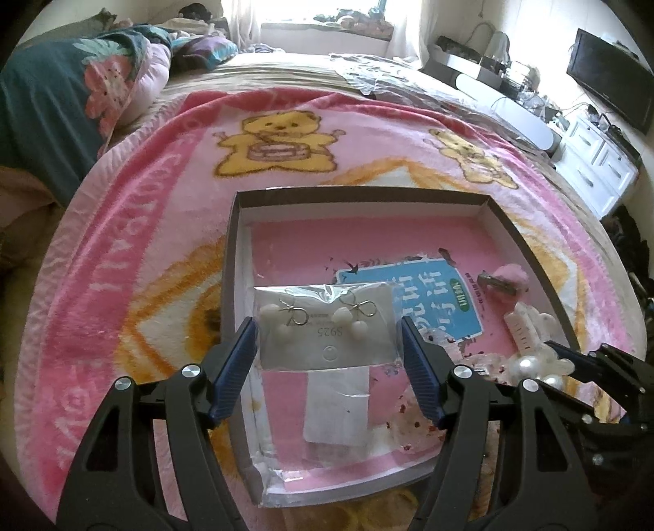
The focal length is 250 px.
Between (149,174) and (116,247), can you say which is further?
(149,174)

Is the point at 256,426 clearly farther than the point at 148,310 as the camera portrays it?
No

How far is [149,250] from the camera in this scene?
20.2 centimetres

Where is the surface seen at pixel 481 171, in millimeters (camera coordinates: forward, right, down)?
(390, 294, -169)

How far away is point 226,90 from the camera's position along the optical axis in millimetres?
536

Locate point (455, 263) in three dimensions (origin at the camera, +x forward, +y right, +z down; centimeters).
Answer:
(23.3, 13.1, 0.3)

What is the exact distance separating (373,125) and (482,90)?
1.885 meters

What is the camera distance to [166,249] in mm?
205

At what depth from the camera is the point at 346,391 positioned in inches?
5.43

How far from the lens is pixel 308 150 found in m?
0.329

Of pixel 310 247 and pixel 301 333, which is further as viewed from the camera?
pixel 310 247

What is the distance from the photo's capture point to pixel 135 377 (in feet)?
0.435

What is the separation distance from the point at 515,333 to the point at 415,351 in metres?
0.171

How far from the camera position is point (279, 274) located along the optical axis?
0.657 ft

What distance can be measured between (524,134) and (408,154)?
5.302 ft

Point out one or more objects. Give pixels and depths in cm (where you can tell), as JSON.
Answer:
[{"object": "blue printed label", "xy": [413, 298], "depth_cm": 19.8}, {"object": "pink fluffy clip", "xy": [505, 279], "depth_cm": 19.4}, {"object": "pink teddy-bear blanket", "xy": [164, 212], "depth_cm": 23.2}, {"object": "shallow box", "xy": [360, 192], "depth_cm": 23.4}, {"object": "folded floral quilt", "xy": [53, 101]}, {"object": "small flat packet", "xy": [339, 404], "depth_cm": 13.5}]

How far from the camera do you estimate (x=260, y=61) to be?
842 millimetres

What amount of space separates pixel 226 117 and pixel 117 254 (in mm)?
317
